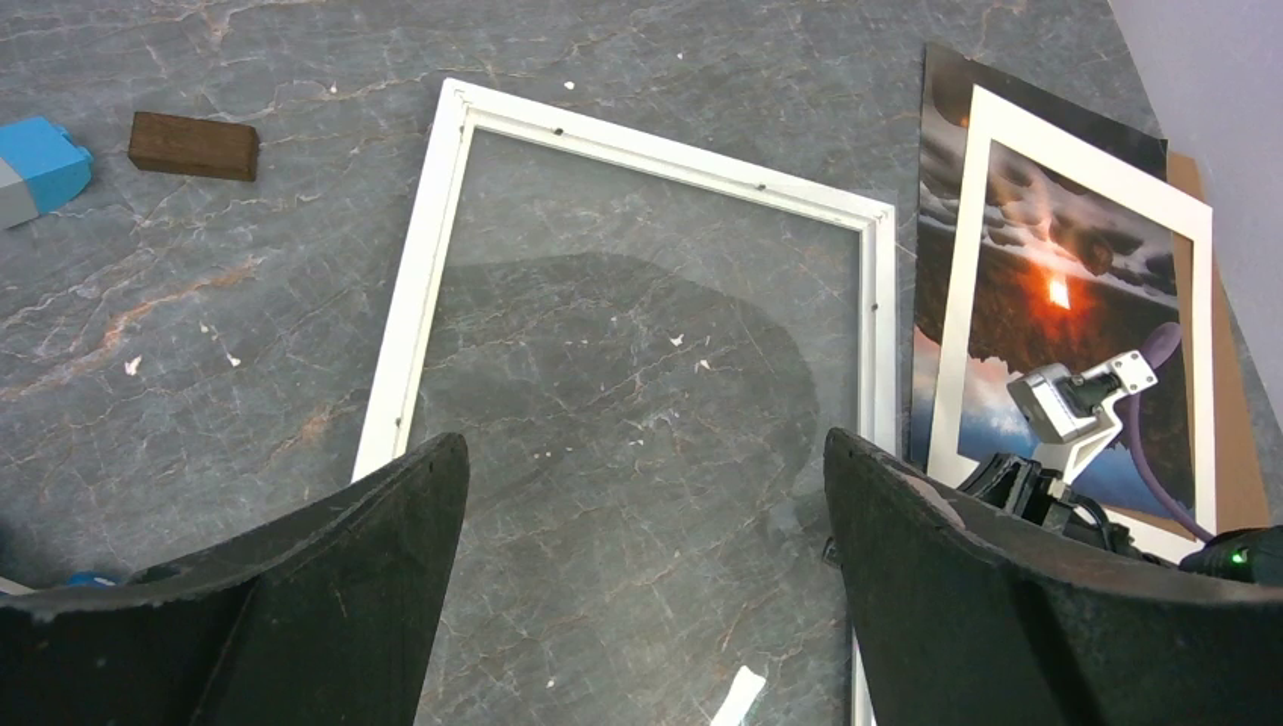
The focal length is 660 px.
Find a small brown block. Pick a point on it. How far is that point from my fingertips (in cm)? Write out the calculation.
Where the fingertips would meet: at (643, 447), depth ≈ 14.9 cm
Small brown block: at (180, 144), depth ≈ 36.8 cm
Forward = object depth - fingertip depth = 36.8 - 14.9 = 21.9 cm
Right of the fingertips ≈ -26.6 cm
Down from the fingertips ≈ -14.4 cm
Distance = √(forward² + right² + down²) = √(21.9² + (-26.6)² + (-14.4)²) = 37.3 cm
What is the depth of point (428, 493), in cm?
12.2
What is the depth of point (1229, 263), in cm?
67.3
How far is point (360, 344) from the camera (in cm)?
38.7
